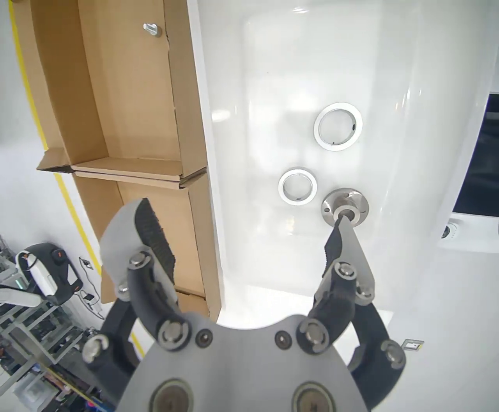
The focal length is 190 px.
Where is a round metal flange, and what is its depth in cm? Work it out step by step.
Location: (345, 206)
Endpoints: (321, 206), (368, 207)
Size in the image = √((368 - 321)² + (207 - 206)²) = 47 px
Physical size ≈ 5.6 cm
Distance from the camera = focal length · physical size / size in the image = 190 · 5.6 / 47 = 22.6 cm
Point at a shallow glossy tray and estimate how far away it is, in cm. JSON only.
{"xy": [390, 58], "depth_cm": 16.9}
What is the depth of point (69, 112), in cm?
26.5
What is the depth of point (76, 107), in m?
0.272
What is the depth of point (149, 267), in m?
0.075
